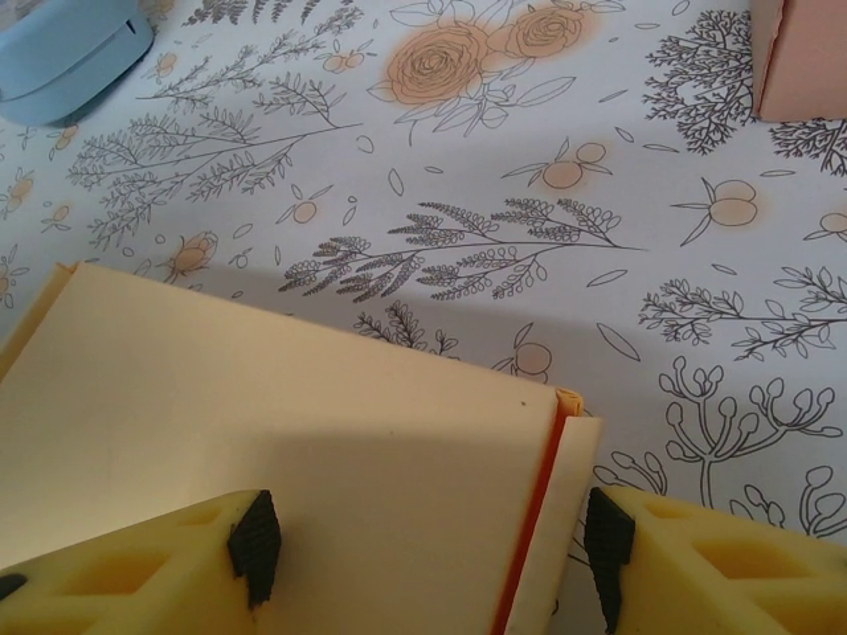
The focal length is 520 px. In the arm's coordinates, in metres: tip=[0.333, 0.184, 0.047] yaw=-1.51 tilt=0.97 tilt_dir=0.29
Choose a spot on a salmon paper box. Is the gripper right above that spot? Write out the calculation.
Salmon paper box: at (798, 33)
Going straight down, the gripper lands at: (433, 514)
Gap right in the picture ≈ 0.090 m
Gap up in the picture ≈ 0.101 m
Picture right, in the arm's axes = (cos(yaw), sin(yaw)) = (cos(-1.51), sin(-1.51)) = (0.061, -0.998)
Picture up, in the arm's axes = (-sin(yaw), cos(yaw)) = (0.998, 0.061)
Move = gap right × picture right + gap up × picture up = 0.090 × (0.061, -0.998) + 0.101 × (0.998, 0.061) = (0.106, -0.084) m
Target = tip + move = (0.333, 0.184) + (0.106, -0.084) = (0.439, 0.100) m
Distance to move = √(0.106² + (-0.084)²) = 0.135 m
Lined up (within 0.02 m)? 0.135 ≥ 0.02, so no
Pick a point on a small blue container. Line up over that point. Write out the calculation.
Small blue container: at (66, 49)
Going straight down, the gripper lands at: (433, 514)
Gap right in the picture ≈ -0.173 m
Gap up in the picture ≈ 0.212 m
Picture right, in the arm's axes = (cos(yaw), sin(yaw)) = (cos(-1.51), sin(-1.51)) = (0.061, -0.998)
Picture up, in the arm's axes = (-sin(yaw), cos(yaw)) = (0.998, 0.061)
Move = gap right × picture right + gap up × picture up = -0.173 × (0.061, -0.998) + 0.212 × (0.998, 0.061) = (0.201, 0.186) m
Target = tip + move = (0.333, 0.184) + (0.201, 0.186) = (0.534, 0.370) m
Distance to move = √(0.201² + 0.186²) = 0.274 m
Lined up before moving (within 0.02 m)? 0.274 ≥ 0.02, so no
